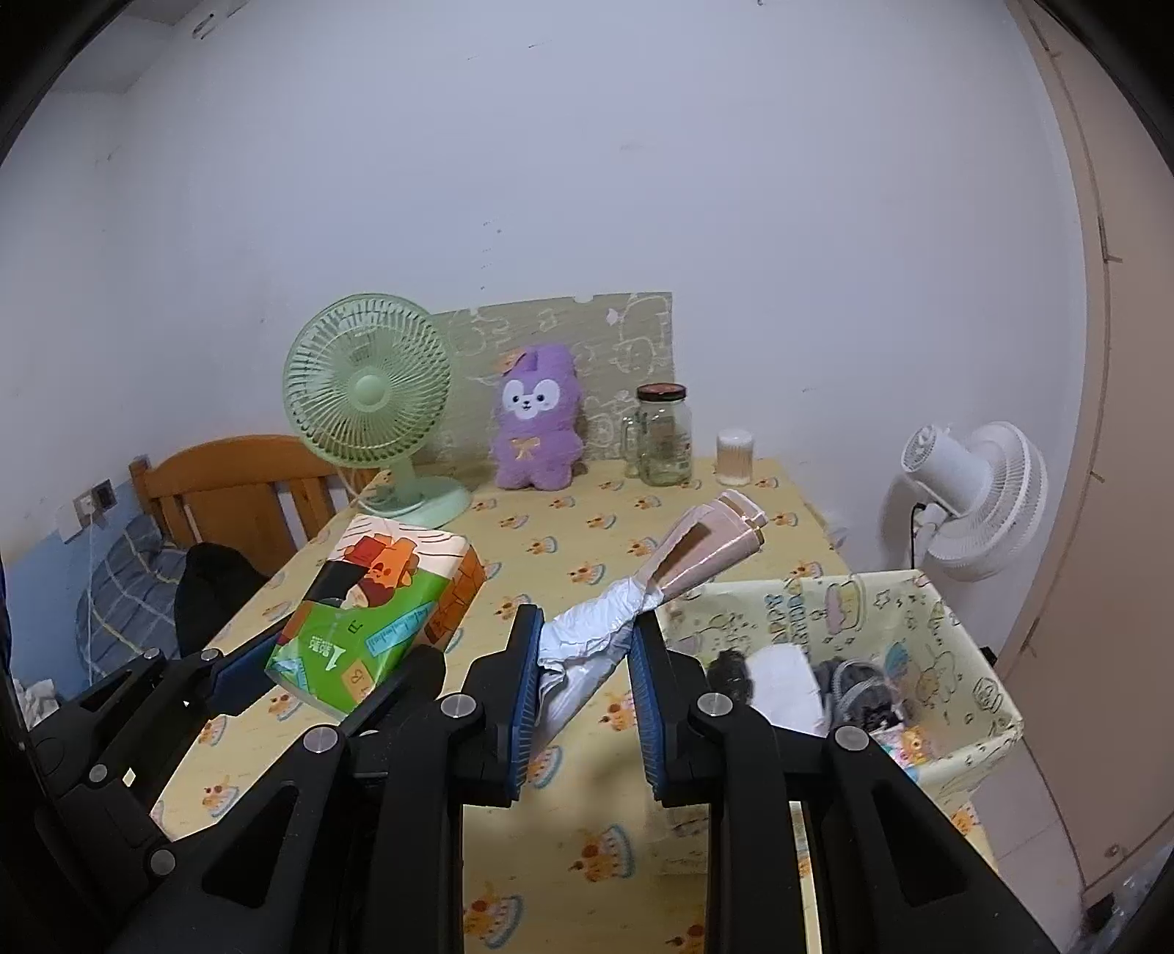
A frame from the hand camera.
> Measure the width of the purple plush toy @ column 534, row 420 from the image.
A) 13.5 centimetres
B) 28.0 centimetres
A) 13.5 centimetres
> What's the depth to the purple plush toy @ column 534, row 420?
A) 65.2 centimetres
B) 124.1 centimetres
A) 65.2 centimetres
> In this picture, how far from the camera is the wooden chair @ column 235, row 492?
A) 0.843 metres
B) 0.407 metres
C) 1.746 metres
A) 0.843 metres
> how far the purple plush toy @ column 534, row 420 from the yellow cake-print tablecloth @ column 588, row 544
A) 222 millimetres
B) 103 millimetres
A) 222 millimetres
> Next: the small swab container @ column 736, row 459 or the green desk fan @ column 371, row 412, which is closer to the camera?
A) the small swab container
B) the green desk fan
B) the green desk fan
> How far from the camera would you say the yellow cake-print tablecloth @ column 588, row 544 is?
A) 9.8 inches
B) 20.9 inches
B) 20.9 inches
